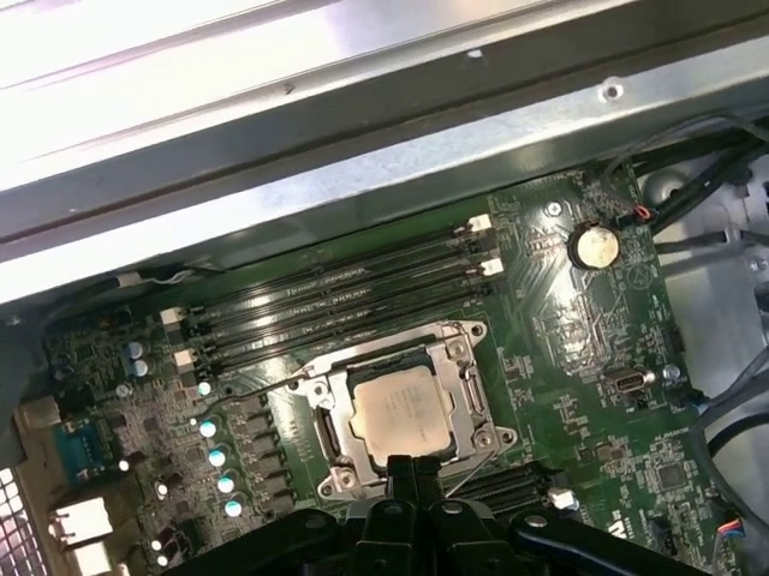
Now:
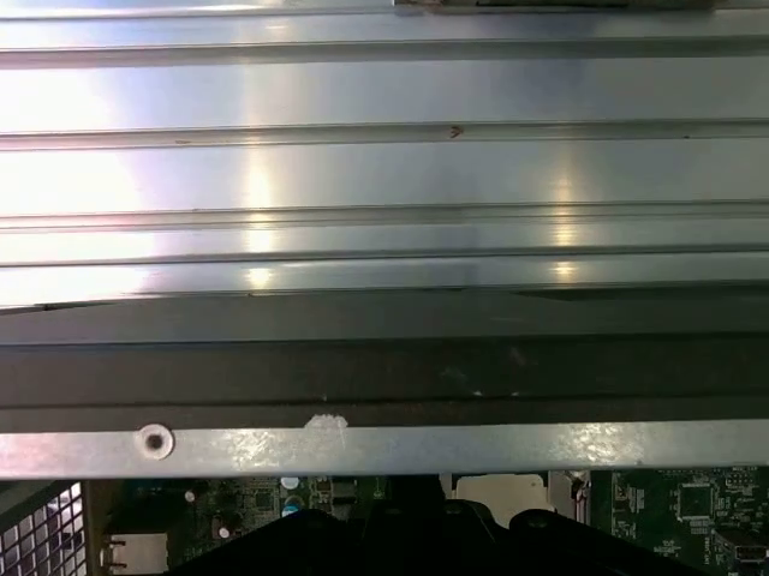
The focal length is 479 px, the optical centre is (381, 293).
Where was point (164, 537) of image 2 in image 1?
[101, 501]
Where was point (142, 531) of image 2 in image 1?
[83, 500]
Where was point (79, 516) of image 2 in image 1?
[16, 498]
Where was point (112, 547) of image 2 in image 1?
[58, 520]
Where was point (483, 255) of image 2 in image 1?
hidden
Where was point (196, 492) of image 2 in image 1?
[131, 463]
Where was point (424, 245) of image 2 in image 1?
hidden
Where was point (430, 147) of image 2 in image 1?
hidden
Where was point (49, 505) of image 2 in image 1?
out of view
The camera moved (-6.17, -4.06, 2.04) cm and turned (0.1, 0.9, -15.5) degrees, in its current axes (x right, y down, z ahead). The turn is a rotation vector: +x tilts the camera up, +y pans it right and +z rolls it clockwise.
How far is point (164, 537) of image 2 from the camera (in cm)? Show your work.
Match in image 1: (101, 501)
Lens distortion: small
Corrected for the turn = (101, 501) rotated by (-0.1, -0.9, 15.5) degrees = (44, 420)
Parallax in x = 44 - 164 = -120 px
Pixels from centre = 44 - 381 = -337 px
Depth = (focal length * move right - pixels from centre * move ahead) / parallax = (479 * (-6.17) - (-337) * 2.04) / (-120) = (-2955.43 - (-687.48)) / (-120) = -2267.95 / (-120) = 18.9 cm
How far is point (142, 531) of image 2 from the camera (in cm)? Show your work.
Match in image 1: (83, 500)
Lens distortion: small
Corrected for the turn = (83, 500) rotated by (-0.1, -0.9, 15.5) degrees = (27, 414)
Parallax in y = 414 - 531 = -117 px
Pixels from centre = 414 - 293 = 121 px
Depth = (focal length * move down - pixels from centre * move ahead) / parallax = (479 * (-4.06) - 121 * 2.04) / (-117) = (-1944.74 - 246.84) / (-117) = -2191.58 / (-117) = 18.7 cm
